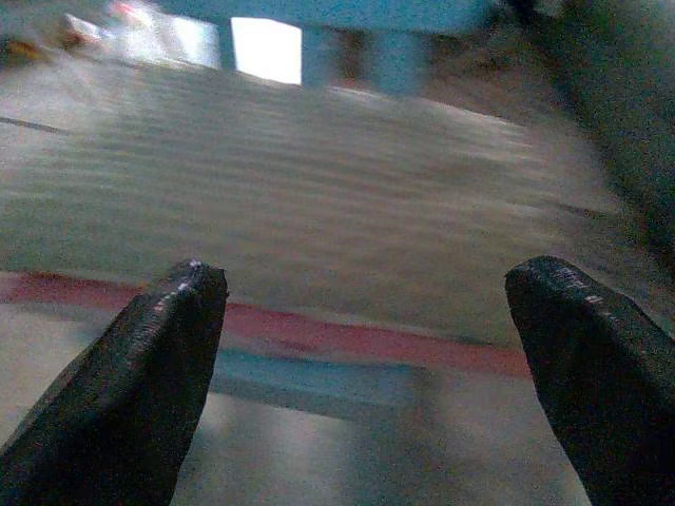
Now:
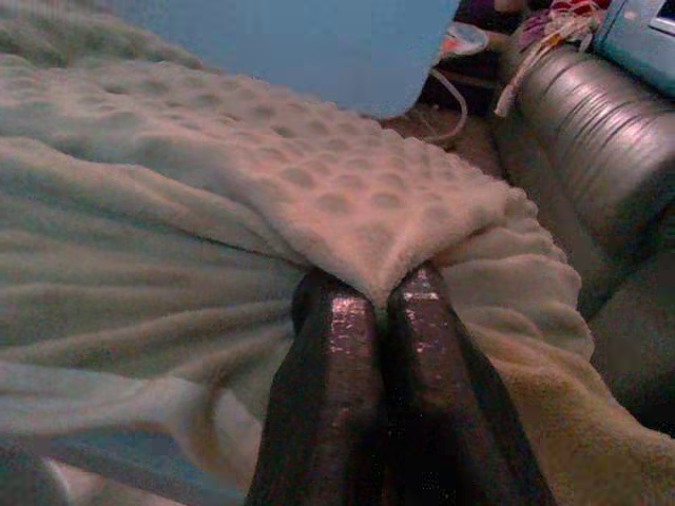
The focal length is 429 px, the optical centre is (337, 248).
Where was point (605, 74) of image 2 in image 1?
out of view
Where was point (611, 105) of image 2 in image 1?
out of view
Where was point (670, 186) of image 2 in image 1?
out of view
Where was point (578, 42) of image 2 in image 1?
out of view
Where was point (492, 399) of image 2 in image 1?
on the gripper
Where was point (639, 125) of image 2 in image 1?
out of view
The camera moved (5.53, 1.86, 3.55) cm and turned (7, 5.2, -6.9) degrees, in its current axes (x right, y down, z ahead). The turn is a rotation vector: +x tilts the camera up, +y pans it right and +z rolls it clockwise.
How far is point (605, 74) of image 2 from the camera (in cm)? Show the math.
In image 1: out of view, so can't triangulate
Depth by eye ≈ 91.1 cm
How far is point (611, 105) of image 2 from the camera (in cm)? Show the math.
In image 1: out of view, so can't triangulate
Depth by eye ≈ 79.6 cm
